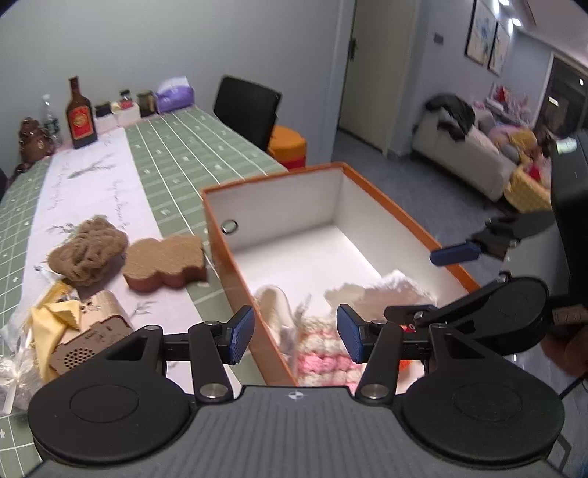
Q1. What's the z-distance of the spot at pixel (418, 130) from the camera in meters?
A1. 2.27 m

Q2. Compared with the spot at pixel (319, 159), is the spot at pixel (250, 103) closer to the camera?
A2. Yes

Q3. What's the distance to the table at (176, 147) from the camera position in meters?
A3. 0.66 m

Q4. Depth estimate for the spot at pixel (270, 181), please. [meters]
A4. 0.35 m

